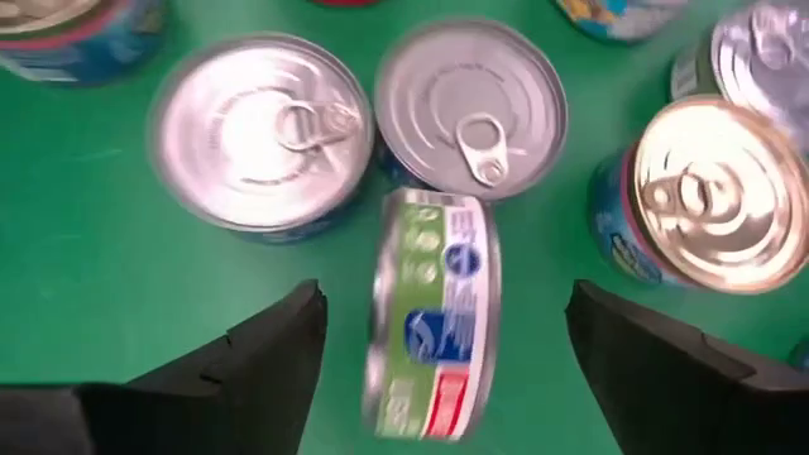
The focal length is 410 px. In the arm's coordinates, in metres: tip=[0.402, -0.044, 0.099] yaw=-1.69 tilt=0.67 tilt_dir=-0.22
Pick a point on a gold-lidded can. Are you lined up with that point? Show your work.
Gold-lidded can: pixel (717, 191)
Spot straight below the gripper: (443, 305)
Gap right in the picture ≈ 0.131 m
Gap up in the picture ≈ 0.058 m
Picture right, in the arm's axes = (cos(yaw), sin(yaw)) = (cos(-1.69), sin(-1.69)) = (-0.119, -0.993)
Picture up, in the arm's axes = (-sin(yaw), cos(yaw)) = (0.993, -0.119)
Move = gap right · picture right + gap up · picture up = 0.131 · (-0.119, -0.993) + 0.058 · (0.993, -0.119) = (0.042, -0.137) m
Target = tip + move = (0.402, -0.044) + (0.042, -0.137) = (0.444, -0.181) m
Length of the move = √(0.042² + (-0.137)²) = 0.143 m
Lined up (within 0.02 m)? 0.143 ≥ 0.02, so no
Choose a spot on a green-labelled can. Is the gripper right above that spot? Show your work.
Green-labelled can: pixel (432, 331)
Spot straight below the gripper: (443, 305)
Gap right in the picture ≈ -0.003 m
Gap up in the picture ≈ -0.007 m
Picture right, in the arm's axes = (cos(yaw), sin(yaw)) = (cos(-1.69), sin(-1.69)) = (-0.119, -0.993)
Picture up, in the arm's axes = (-sin(yaw), cos(yaw)) = (0.993, -0.119)
Move = gap right · picture right + gap up · picture up = -0.003 · (-0.119, -0.993) + (-0.007) · (0.993, -0.119) = (-0.007, 0.004) m
Target = tip + move = (0.402, -0.044) + (-0.007, 0.004) = (0.395, -0.040) m
Length of the move = √((-0.007)² + 0.004²) = 0.008 m
Lined up (within 0.02 m)? 0.008 < 0.02, so yes
